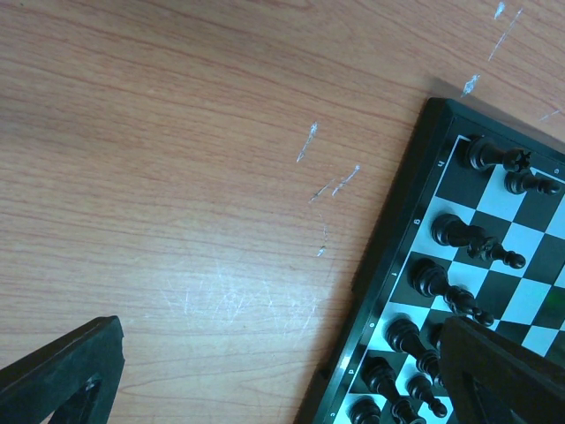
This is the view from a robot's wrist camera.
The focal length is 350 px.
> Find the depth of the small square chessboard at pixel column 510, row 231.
8.0 in.
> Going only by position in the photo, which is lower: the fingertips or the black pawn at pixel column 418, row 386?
The black pawn at pixel column 418, row 386.
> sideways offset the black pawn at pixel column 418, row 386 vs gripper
Right: 3.4 in.
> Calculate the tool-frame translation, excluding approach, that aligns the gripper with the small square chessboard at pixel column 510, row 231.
Right: 5.4 in and down: 0.9 in.
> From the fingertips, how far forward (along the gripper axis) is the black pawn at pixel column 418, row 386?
3.1 in.
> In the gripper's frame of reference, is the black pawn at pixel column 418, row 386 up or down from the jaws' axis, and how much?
Down: 4.6 in.
